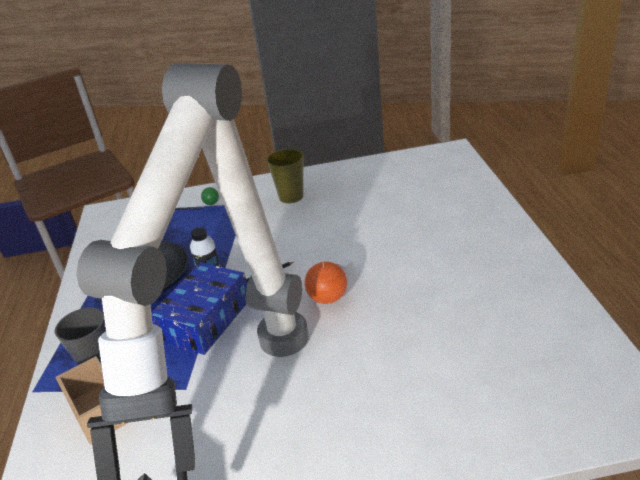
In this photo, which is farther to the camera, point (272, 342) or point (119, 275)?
point (272, 342)

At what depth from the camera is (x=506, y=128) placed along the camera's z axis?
360.6cm

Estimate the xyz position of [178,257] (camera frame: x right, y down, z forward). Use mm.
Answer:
(-292, 36, 1284)

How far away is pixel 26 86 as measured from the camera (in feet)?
8.515

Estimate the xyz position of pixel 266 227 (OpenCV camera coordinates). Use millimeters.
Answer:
(-78, -18, 903)

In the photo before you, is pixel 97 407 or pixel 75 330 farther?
pixel 75 330

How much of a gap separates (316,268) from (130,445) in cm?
42.3

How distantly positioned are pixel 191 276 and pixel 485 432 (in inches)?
22.88

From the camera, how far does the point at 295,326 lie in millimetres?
1057

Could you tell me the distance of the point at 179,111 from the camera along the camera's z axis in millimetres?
717

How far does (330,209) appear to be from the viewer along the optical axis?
1.411m

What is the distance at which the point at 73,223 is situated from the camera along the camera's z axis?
3.052m

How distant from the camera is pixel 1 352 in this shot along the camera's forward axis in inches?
98.97

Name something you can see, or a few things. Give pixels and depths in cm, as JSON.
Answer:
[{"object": "bottle", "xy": [203, 248], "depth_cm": 120.9}]

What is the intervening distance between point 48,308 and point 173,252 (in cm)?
169.0

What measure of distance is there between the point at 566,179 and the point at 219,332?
97.51 inches

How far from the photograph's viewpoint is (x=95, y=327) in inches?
43.03

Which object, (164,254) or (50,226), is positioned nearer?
(164,254)
